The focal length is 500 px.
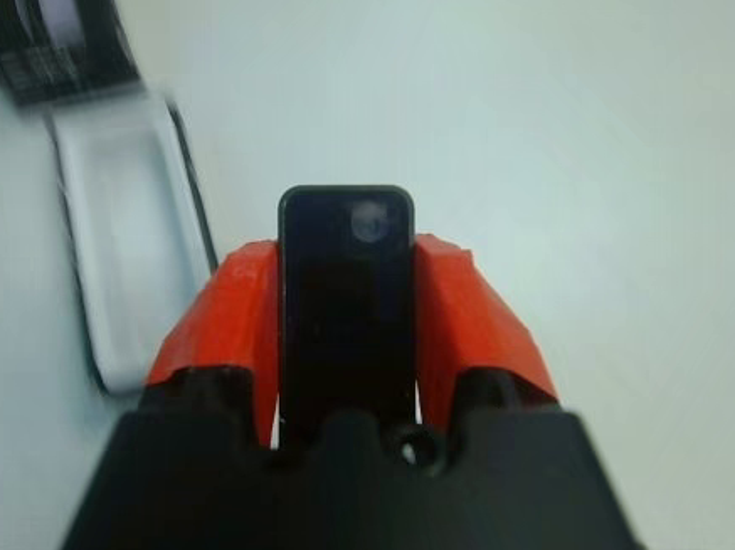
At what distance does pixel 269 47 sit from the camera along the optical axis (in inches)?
9.56

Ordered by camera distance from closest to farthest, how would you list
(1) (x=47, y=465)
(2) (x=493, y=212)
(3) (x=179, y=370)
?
1. (3) (x=179, y=370)
2. (1) (x=47, y=465)
3. (2) (x=493, y=212)

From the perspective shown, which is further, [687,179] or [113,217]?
[687,179]

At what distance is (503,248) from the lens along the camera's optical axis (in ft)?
0.719

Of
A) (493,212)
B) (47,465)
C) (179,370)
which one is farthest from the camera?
(493,212)

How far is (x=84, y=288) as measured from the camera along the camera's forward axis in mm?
170

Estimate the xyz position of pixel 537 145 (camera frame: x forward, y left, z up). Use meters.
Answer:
(0.240, -0.079, 0.060)

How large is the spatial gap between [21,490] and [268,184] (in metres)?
0.147

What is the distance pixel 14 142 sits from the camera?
20.9 cm

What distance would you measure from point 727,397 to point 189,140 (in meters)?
0.247

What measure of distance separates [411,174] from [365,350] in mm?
135

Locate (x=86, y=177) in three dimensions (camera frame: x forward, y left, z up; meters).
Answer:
(0.185, 0.106, 0.037)

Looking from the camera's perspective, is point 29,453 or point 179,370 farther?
point 29,453

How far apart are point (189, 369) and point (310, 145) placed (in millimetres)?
171

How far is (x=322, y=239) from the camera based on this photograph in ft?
0.364

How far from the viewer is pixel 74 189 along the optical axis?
0.596 feet

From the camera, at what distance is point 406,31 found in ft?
0.839

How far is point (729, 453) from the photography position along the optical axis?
19.6cm

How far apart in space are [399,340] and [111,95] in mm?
177

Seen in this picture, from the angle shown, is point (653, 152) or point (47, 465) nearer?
point (47, 465)

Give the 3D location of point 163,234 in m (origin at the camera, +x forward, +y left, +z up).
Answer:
(0.187, 0.077, 0.015)

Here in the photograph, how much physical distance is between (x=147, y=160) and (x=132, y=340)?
0.230 feet

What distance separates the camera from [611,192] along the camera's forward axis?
235 millimetres
